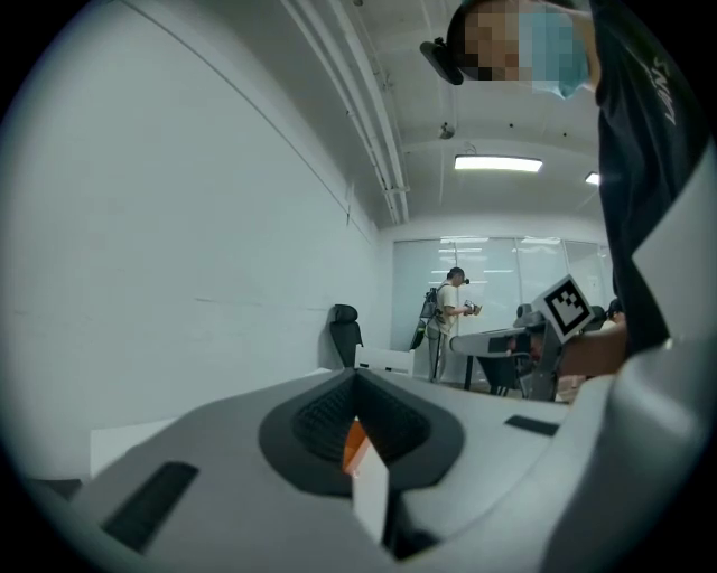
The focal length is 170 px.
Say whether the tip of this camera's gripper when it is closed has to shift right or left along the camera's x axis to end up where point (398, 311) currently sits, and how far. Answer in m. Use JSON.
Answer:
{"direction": "right", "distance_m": 0.698}

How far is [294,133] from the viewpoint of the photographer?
0.94 metres

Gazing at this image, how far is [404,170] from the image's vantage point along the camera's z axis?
7.409ft

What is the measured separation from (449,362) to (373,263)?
1.95m

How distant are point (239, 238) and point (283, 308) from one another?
1.509ft

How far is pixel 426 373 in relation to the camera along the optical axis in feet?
7.74

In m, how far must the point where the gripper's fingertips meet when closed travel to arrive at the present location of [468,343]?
0.16

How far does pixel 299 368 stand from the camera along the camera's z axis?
1.04 metres

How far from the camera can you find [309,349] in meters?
1.16

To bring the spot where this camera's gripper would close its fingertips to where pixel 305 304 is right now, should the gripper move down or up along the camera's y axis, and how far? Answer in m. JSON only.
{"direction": "down", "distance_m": 0.081}

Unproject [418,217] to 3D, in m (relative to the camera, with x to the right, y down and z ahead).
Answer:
(1.152, -1.254, 2.891)

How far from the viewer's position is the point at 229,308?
2.079 feet

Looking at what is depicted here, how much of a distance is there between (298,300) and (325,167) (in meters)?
1.23

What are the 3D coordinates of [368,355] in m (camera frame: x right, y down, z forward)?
(0.075, 0.435, 1.003)

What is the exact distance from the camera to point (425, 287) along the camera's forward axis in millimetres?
2686

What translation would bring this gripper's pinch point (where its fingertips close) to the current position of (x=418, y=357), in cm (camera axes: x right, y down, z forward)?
(97.1, 107.9, 233.4)

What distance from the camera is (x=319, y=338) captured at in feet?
4.23

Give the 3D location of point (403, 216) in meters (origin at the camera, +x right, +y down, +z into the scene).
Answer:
(0.836, -1.205, 2.768)

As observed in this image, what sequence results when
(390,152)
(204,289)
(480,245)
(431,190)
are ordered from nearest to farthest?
(204,289), (390,152), (480,245), (431,190)

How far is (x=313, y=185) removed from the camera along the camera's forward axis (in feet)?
3.95

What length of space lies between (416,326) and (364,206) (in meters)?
2.04

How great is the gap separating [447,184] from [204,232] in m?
3.77

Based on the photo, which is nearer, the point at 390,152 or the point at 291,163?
the point at 291,163

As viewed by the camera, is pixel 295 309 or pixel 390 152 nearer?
pixel 295 309

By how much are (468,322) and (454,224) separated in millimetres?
1704

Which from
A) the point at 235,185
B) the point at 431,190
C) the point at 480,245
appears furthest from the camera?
the point at 431,190

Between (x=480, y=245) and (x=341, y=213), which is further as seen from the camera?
(x=480, y=245)
